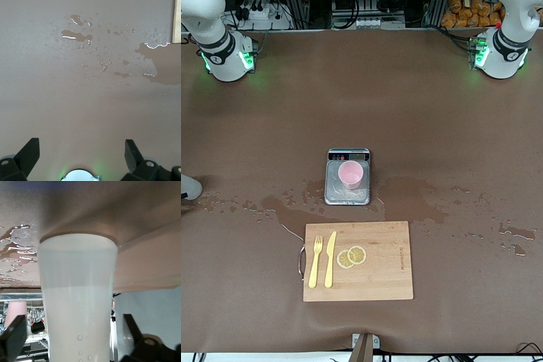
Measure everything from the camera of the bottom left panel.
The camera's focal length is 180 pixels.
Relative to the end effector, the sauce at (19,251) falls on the left.
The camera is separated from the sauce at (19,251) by 17.3 cm.
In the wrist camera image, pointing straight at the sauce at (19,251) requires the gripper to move up.
